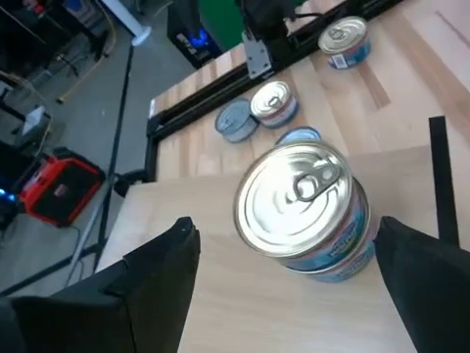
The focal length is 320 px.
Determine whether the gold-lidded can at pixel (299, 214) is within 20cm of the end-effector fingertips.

yes

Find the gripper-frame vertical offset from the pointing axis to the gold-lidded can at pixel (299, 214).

down by 3.4cm

